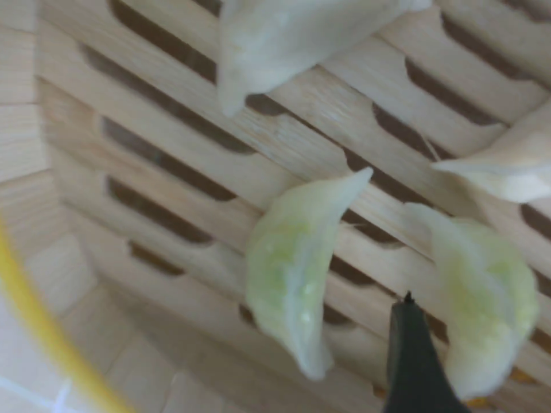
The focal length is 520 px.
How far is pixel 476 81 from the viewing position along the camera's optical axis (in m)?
0.14

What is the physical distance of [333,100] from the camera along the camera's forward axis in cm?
14.9

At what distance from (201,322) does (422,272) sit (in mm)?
70

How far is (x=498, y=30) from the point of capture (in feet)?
0.47

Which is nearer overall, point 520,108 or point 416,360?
point 416,360

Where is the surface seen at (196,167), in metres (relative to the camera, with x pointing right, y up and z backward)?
(-0.023, 0.011, -0.154)

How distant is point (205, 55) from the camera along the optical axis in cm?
14.8

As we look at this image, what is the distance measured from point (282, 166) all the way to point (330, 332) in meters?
0.05

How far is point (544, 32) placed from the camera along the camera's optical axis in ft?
0.46

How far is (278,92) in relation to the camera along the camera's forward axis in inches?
5.85

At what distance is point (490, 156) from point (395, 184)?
26 millimetres

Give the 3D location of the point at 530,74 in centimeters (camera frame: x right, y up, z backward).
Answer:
(7.0, 3.6, -14.2)

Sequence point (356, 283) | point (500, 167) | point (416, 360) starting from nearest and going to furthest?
point (416, 360), point (500, 167), point (356, 283)

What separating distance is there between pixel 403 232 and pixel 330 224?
0.02 metres

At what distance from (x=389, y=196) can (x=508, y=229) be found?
0.04 metres

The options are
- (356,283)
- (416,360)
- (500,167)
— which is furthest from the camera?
(356,283)

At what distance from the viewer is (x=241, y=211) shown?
15.6 cm

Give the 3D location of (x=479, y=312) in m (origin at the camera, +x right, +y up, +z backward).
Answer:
(0.056, -0.029, -0.142)

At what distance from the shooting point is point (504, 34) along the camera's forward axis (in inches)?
5.58

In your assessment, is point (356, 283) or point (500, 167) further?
point (356, 283)

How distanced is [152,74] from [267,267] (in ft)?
0.21

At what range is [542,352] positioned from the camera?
0.518 ft

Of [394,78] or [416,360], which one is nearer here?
[416,360]
